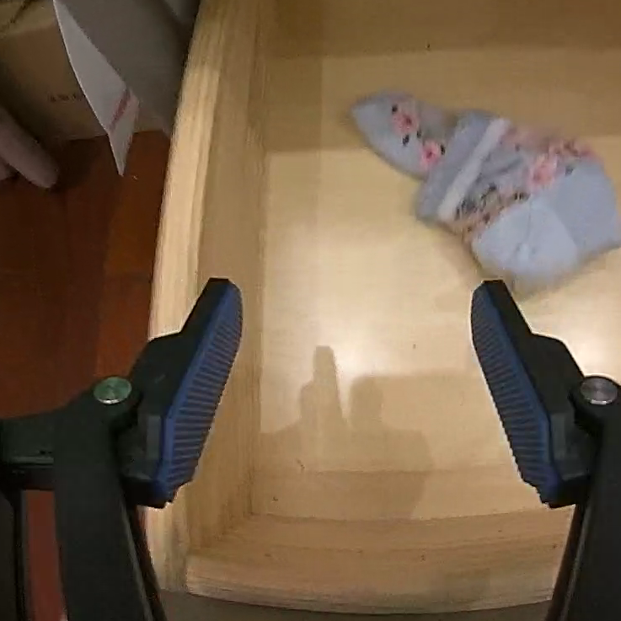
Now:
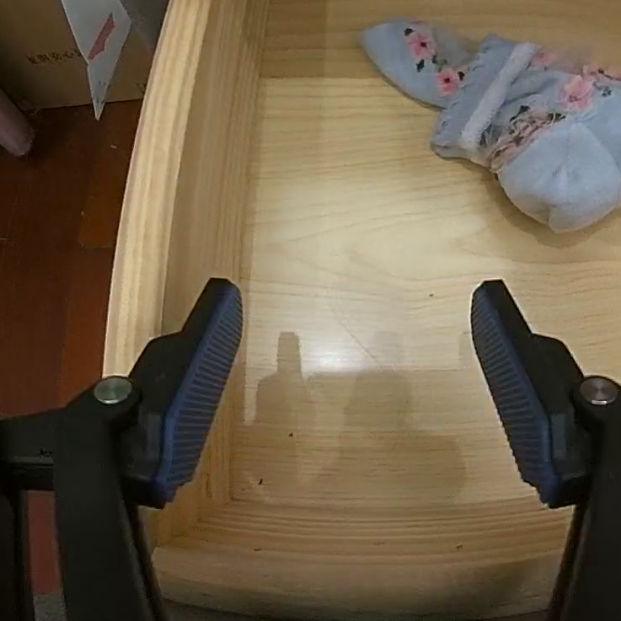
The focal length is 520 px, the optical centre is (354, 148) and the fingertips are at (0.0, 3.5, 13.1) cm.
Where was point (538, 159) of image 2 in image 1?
[503, 236]
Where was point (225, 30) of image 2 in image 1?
[229, 124]
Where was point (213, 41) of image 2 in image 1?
[219, 139]
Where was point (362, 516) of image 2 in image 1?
[364, 529]
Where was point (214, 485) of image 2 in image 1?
[233, 501]
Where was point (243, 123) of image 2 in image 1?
[251, 197]
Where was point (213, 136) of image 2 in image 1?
[225, 214]
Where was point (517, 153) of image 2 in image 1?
[485, 230]
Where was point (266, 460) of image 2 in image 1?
[279, 481]
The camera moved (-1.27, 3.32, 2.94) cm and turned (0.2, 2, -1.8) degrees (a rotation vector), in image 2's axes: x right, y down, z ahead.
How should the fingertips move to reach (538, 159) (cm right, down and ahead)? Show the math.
Same point in image 1: (503, 236)
Lens distortion: small
With the camera's turn undone = (503, 236) rotated by (-0.2, -2, 1.8) degrees = (481, 241)
Parallax in y = 241 - 159 = 82 px
Pixels from centre = 241 - 148 = 93 px
Depth = (focal length * move down - pixels from centre * move ahead) / parallax = (520 * 3.32 - 93 * 2.94) / 82 = (1726.4 - 273.42) / 82 = 1452.98 / 82 = 17.7 cm
Right of the camera ≈ 6.6 cm
Down from the camera ≈ 0.4 cm
Offset = (right, down, depth) - fingertips = (6.6, 0.4, 17.7) - (0.0, 3.5, 13.1) = (6.6, -3.1, 4.6) cm
Would the fingertips close on that exact spot? no
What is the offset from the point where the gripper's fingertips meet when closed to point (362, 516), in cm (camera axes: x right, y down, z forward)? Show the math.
Same point in image 1: (364, 529)
Lens distortion: too large to triangulate
Depth by eye ≈ 14.4 cm
Right of the camera ≈ 0.3 cm
Down from the camera ≈ 12.5 cm
Offset = (right, down, depth) - fingertips = (0.3, 12.5, 14.4) - (0.0, 3.5, 13.1) = (0.3, 9.0, 1.3) cm
Would the fingertips close on that exact spot? no
